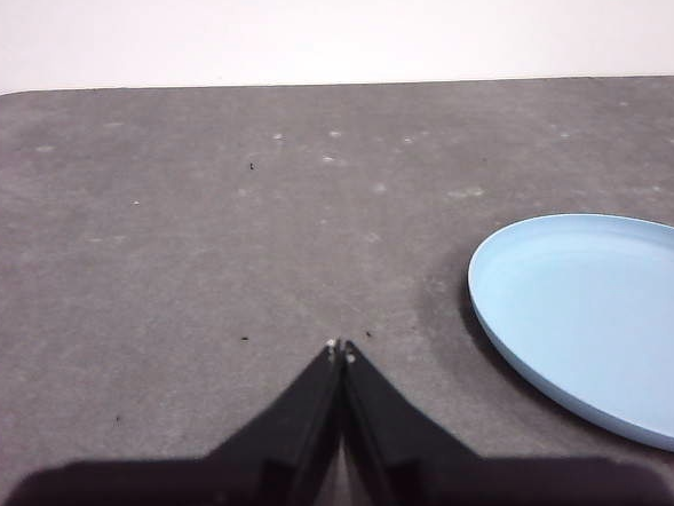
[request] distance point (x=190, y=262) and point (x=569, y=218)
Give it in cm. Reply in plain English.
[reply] Taking depth into account, point (x=190, y=262) and point (x=569, y=218) are 27.5 cm apart.
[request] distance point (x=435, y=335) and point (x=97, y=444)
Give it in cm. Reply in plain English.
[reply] Taking depth into account, point (x=435, y=335) and point (x=97, y=444) are 18.7 cm apart.
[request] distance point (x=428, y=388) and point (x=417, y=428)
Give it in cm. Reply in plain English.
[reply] Taking depth into account, point (x=428, y=388) and point (x=417, y=428) are 19.6 cm apart.
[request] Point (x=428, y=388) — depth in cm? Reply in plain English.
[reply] From the viewpoint of this photo, point (x=428, y=388) is 27.5 cm away.
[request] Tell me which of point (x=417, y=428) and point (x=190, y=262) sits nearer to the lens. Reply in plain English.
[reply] Between point (x=417, y=428) and point (x=190, y=262), the one closer to the camera is point (x=417, y=428).
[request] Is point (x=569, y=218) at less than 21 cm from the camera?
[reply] no
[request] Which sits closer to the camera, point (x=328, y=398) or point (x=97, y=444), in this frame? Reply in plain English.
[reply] Of point (x=328, y=398) and point (x=97, y=444), the camera is closer to point (x=328, y=398).
